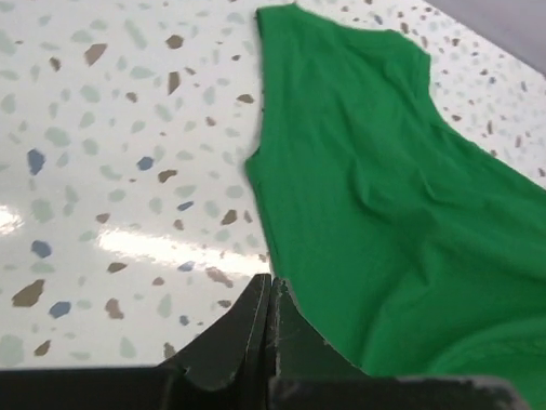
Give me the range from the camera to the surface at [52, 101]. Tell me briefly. Approximately 14.8 inches.
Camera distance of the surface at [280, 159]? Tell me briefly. Somewhere near 18.3 inches.
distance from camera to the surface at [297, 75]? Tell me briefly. Maybe 19.5 inches.
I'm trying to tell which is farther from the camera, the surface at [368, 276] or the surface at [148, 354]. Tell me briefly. The surface at [368, 276].
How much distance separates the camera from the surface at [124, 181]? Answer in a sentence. That's 15.3 inches.
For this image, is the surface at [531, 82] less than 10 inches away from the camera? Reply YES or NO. NO
